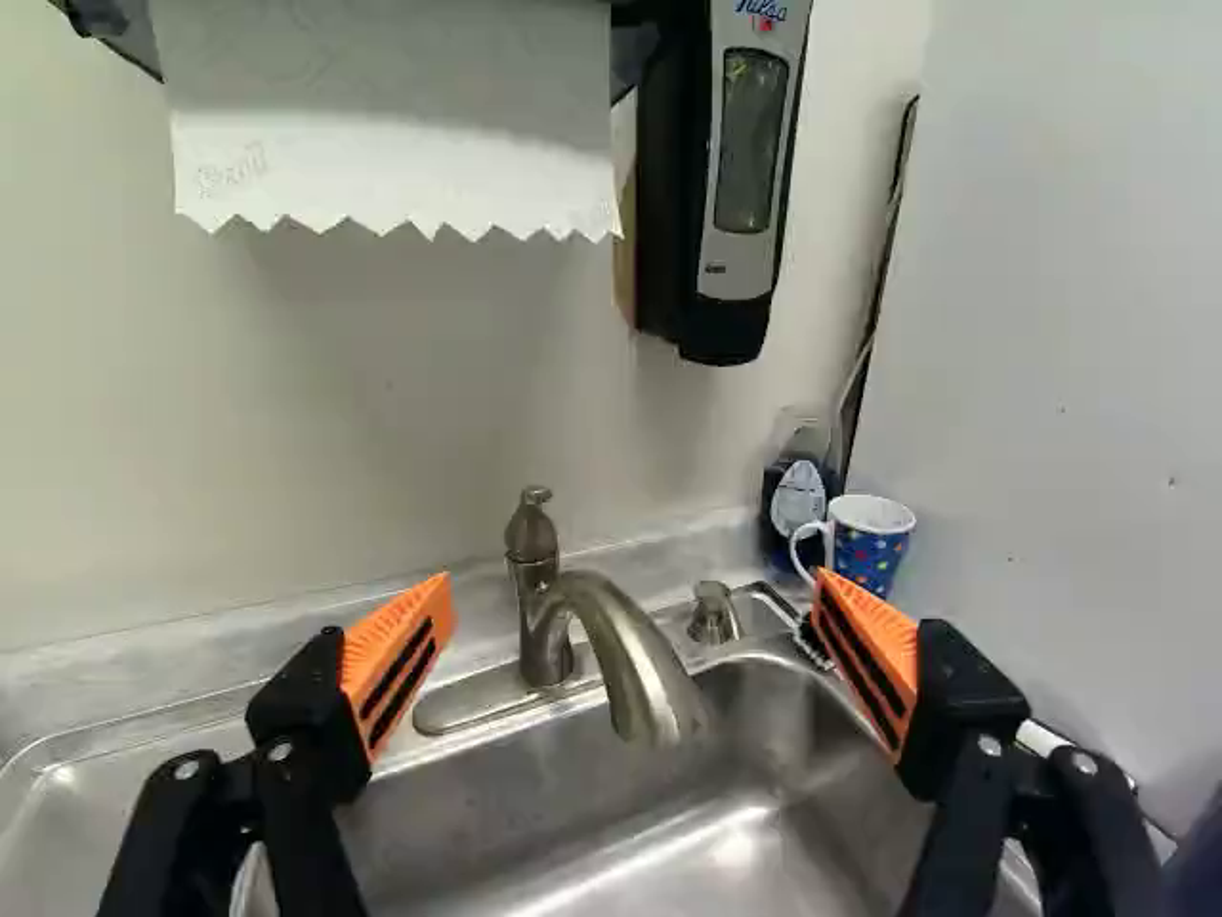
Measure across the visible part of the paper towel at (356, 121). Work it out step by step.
Actual size ~ 19.9 cm
Endpoints: (170, 121), (608, 121)
Size in pixels = 608 - 170 = 438 px
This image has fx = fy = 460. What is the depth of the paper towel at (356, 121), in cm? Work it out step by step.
Depth = focal length * actual size / size in pixels = 460 * 19.9 / 438 = 20.9 cm
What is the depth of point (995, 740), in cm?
10.5
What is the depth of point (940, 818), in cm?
8.9
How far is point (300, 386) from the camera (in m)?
0.390
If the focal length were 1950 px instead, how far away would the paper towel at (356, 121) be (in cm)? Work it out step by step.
Depth = focal length * actual size / size in pixels = 1950 * 19.9 / 438 = 88.6 cm
